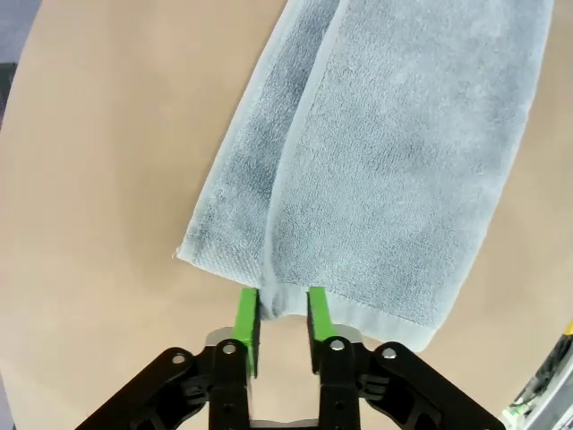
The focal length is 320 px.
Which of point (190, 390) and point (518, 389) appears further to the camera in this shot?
point (518, 389)

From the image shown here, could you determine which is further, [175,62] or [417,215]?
[417,215]

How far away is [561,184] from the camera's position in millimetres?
213

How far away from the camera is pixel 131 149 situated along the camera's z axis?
0.514 ft

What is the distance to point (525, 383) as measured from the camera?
31.1 centimetres

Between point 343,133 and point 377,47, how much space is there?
2.11 inches

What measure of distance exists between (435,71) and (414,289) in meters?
0.14

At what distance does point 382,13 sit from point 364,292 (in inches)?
6.72

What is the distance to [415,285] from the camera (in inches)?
8.15

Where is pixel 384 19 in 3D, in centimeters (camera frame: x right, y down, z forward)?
(5.6, -11.3, 15.3)

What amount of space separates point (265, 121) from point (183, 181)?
2.10 inches

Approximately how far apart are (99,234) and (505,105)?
0.889 feet

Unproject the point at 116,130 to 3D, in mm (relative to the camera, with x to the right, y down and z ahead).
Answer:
(-89, -48, 152)

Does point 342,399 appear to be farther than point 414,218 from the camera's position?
No

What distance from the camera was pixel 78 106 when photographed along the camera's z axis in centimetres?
14.3

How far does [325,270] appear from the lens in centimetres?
19.5

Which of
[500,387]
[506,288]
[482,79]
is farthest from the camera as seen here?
[500,387]

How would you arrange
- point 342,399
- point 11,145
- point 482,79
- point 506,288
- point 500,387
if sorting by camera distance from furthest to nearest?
point 500,387
point 506,288
point 482,79
point 11,145
point 342,399

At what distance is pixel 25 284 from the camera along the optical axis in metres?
0.17

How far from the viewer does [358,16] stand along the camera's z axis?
0.15m

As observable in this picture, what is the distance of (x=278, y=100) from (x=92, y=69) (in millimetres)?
103

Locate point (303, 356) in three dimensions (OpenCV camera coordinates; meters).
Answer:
(0.012, 0.098, 0.218)

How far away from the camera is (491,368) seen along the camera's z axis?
0.898 feet
